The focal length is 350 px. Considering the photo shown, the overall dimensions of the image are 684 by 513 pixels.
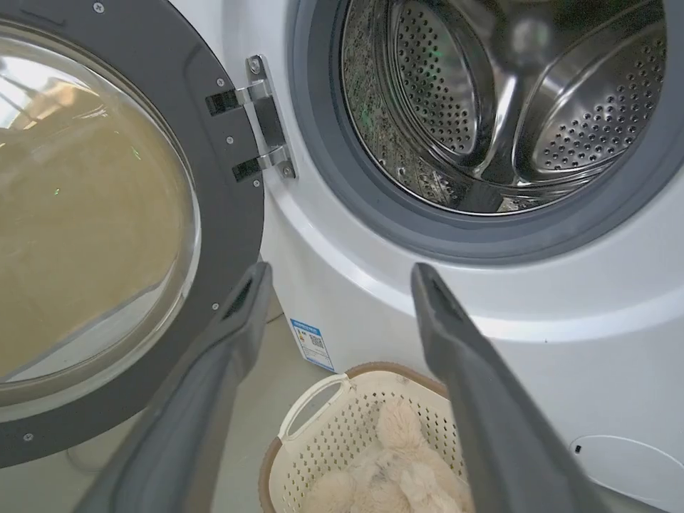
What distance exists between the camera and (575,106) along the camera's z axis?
531 mm

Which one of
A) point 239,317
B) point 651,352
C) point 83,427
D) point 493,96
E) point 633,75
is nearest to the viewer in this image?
point 239,317

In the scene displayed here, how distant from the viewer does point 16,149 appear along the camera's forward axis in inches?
10.02

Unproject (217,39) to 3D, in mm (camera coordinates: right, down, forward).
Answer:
(-131, -229, 360)

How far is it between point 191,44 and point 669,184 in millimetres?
395

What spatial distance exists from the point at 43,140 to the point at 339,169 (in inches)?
10.54

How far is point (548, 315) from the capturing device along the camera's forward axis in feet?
1.090

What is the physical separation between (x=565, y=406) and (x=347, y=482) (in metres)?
0.259

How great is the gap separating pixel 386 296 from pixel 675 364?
0.890 ft

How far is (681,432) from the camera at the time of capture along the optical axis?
30.2 cm

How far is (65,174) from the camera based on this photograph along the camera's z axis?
0.281m

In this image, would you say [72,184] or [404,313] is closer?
[72,184]

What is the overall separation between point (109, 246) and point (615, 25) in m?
0.670

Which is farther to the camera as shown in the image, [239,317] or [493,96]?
[493,96]

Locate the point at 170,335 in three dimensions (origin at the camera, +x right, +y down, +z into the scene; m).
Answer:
(-0.180, 0.083, 0.362)

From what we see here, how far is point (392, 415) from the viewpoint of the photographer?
0.468 metres

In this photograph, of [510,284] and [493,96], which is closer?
[510,284]

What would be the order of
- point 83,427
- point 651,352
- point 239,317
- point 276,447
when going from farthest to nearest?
point 276,447
point 83,427
point 651,352
point 239,317

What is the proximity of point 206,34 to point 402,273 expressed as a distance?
34.1cm

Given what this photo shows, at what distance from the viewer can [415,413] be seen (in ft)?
1.549

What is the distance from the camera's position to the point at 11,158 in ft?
0.832

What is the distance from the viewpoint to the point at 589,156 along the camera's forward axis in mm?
547

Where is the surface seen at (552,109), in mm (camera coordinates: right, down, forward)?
(335, -234, 551)
